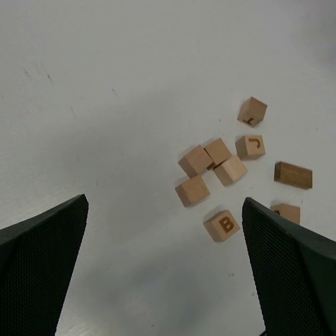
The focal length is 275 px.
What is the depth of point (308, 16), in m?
0.544
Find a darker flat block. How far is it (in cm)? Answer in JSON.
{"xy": [293, 174], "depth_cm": 41.6}
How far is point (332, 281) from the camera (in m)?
0.064
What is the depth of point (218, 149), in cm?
37.5
